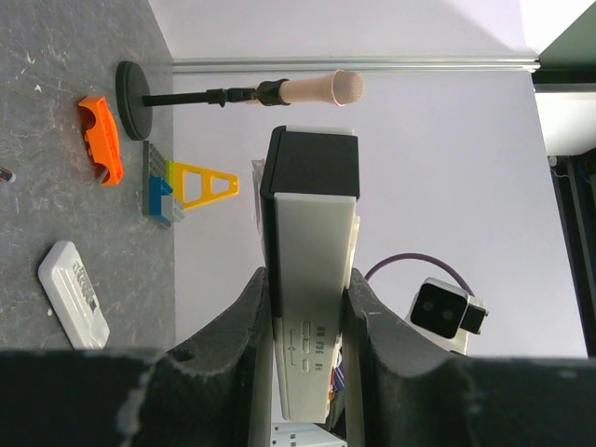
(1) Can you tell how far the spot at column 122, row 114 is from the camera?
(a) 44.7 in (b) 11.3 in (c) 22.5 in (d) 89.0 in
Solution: (c)
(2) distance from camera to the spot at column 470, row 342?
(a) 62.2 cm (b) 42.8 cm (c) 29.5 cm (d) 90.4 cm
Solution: (d)
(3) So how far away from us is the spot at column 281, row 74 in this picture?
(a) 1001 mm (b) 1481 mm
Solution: (a)
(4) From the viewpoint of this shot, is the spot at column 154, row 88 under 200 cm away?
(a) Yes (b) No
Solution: (a)
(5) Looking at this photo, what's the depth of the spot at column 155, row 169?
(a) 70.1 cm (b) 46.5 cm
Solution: (a)
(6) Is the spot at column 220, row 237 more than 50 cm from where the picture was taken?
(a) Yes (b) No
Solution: (a)
